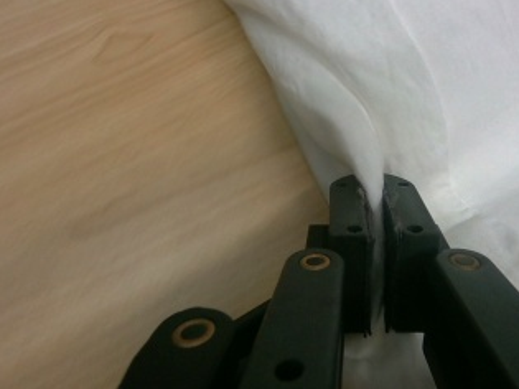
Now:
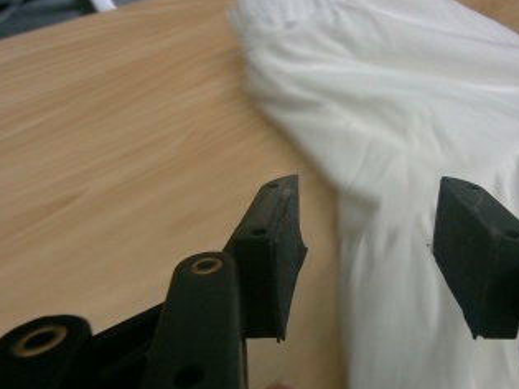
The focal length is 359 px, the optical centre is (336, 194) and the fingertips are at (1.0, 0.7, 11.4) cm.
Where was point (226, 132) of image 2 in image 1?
[173, 44]
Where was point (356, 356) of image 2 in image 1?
out of view
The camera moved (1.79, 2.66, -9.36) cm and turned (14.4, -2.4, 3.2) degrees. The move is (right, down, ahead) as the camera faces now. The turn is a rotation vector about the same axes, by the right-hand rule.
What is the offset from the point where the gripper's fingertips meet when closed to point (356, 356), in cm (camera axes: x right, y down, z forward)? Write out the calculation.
In image 1: out of view, so can't triangulate
Depth ≈ 16.3 cm
Right of the camera = (x - centre x) × depth / focal length = (356 - 336) × 16.3 / 359 = 0.9 cm
Down from the camera = (y - centre y) × depth / focal length = (356 - 194) × 16.3 / 359 = 7.4 cm
Offset = (right, down, depth) - fingertips = (0.9, 7.4, 16.3) - (1.0, 0.7, 11.4) = (-0.1, 6.7, 4.9) cm
Between the fingers? no
